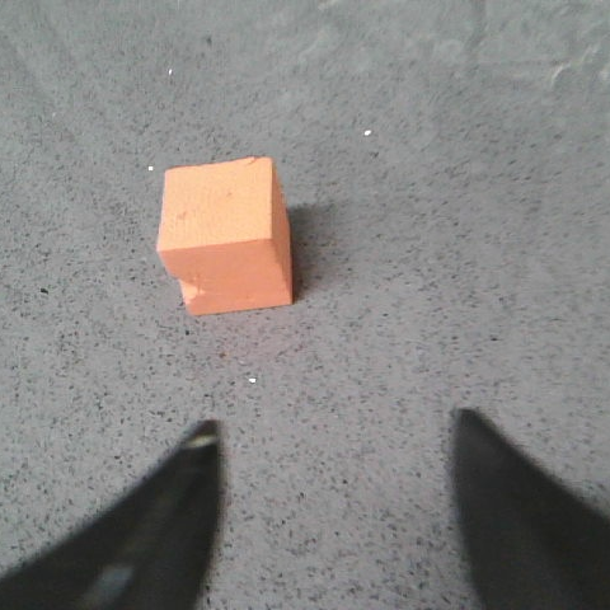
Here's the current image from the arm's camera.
- Point to an orange cube.
- (225, 235)
